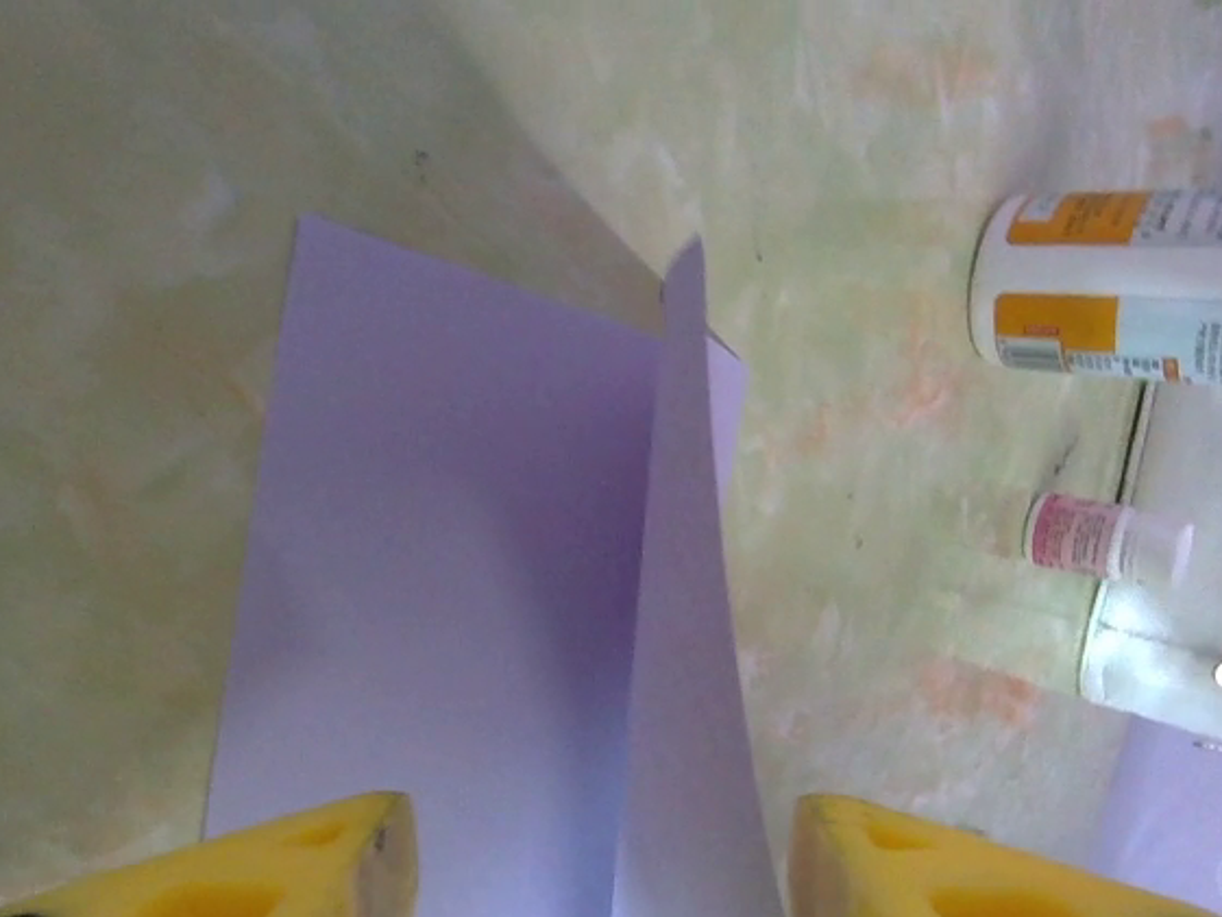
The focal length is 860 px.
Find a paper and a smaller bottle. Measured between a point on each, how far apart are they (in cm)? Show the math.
Paper: pixel (434, 634), depth: about 12.8 cm
Smaller bottle: pixel (1083, 536), depth: about 31.7 cm
Difference in the image plane: about 20.7 cm
Depth difference = 31.7 - 12.8 = 18.9 cm
Distance = sqrt(difference in the image plane^2 + depth difference^2) = sqrt(20.7^2 + 18.9^2) = 28.0 cm
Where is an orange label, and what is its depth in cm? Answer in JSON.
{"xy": [1079, 216], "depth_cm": 22.9}
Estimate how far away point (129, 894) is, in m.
0.07
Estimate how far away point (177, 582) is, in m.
0.10
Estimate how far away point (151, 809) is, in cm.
10.2
